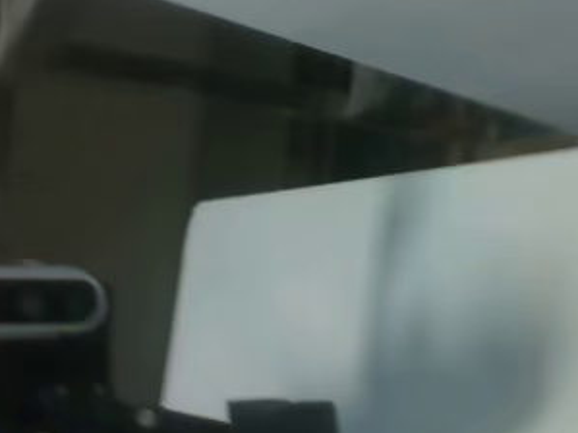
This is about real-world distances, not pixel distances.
pixel [339, 132] ↔ pixel [433, 190] distance ... 144 cm.
measured depth of pixel [466, 420] ... 39 cm.
pixel [339, 132] camera distance ... 189 cm.
deeper object, pixel [433, 190] vs pixel [115, 165] ... Pixel [115, 165].
pixel [466, 420] to pixel [155, 242] dist ... 143 cm.
3D dist pixel [115, 165] to pixel [55, 167] ... 9 cm.
pixel [55, 167] depth value ... 175 cm.
pixel [155, 242] depth ... 180 cm.
